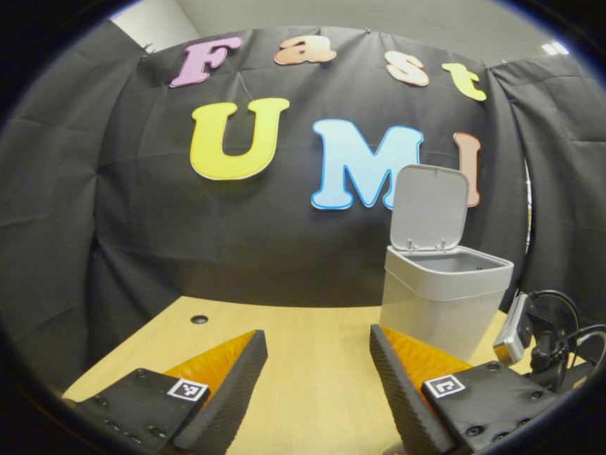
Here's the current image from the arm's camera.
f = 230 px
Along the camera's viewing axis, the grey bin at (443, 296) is twenty-seven centimetres out.
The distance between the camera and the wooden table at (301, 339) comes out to fifty-four centimetres.
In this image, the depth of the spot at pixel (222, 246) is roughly seventy-one centimetres.
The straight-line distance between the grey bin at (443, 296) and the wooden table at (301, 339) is forty-one centimetres.
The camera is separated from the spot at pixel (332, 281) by seventy-four centimetres.
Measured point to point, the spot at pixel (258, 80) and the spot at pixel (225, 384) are eighty-nine centimetres apart.
